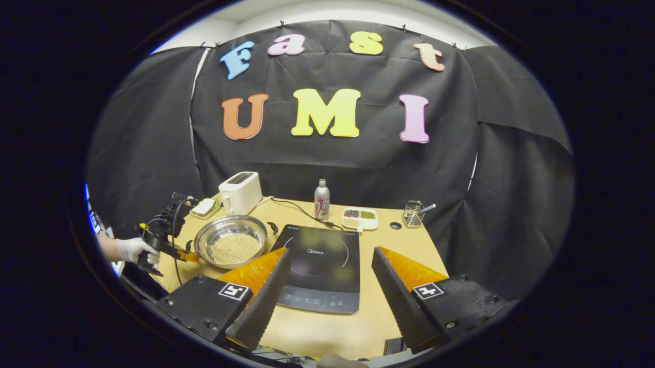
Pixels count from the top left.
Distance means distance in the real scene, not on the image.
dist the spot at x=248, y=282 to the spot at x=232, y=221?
About 0.553 meters.
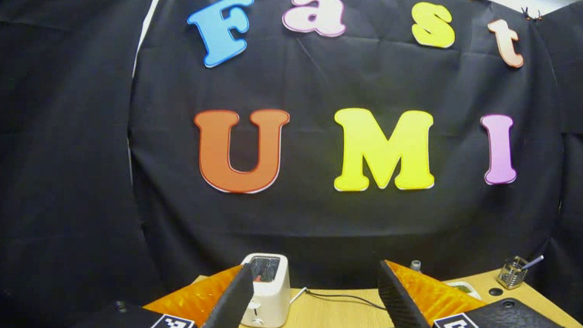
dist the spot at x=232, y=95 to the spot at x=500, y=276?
About 1.125 meters.
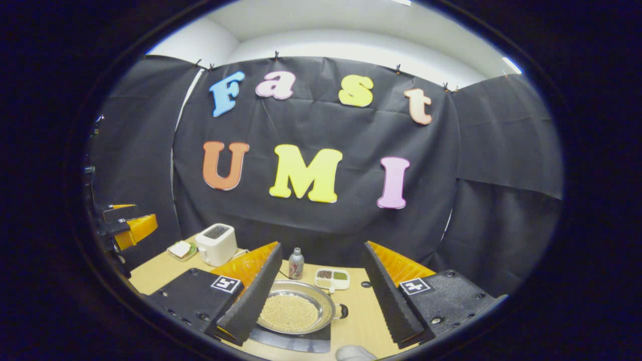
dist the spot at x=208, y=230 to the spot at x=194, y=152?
About 0.595 meters.
